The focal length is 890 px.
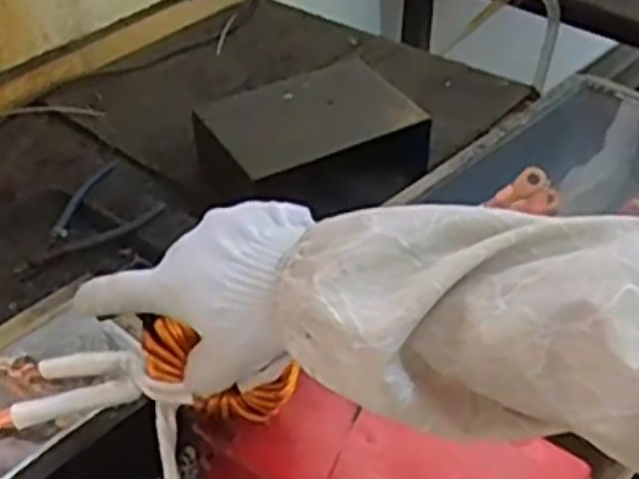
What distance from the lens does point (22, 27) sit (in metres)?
1.067

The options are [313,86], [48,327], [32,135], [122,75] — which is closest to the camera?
[48,327]

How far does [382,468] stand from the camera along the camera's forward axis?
53.2 centimetres

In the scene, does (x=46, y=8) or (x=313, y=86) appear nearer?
(x=313, y=86)

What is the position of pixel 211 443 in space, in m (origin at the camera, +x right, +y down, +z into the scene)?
(-0.067, 0.126, 0.545)

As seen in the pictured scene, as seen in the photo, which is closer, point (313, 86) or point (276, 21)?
point (313, 86)

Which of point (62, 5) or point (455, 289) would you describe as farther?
point (62, 5)

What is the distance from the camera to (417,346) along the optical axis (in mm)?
384

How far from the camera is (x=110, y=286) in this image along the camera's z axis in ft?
1.636

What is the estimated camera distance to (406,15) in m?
1.591

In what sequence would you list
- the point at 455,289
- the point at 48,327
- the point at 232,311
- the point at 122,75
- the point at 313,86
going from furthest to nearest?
the point at 122,75
the point at 313,86
the point at 48,327
the point at 232,311
the point at 455,289

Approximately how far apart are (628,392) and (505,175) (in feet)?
2.467

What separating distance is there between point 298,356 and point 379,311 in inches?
2.36

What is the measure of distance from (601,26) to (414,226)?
1.055 metres

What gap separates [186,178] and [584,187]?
458 millimetres

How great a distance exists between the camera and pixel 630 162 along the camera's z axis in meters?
0.978

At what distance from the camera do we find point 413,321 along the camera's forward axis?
1.178 feet

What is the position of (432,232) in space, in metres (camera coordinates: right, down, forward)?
(0.048, -0.003, 0.384)

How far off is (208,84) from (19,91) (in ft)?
0.765

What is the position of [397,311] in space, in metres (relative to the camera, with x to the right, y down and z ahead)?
(0.032, 0.029, 0.362)

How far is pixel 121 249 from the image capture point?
83.1cm

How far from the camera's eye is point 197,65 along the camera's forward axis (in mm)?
1163

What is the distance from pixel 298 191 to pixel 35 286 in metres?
0.267
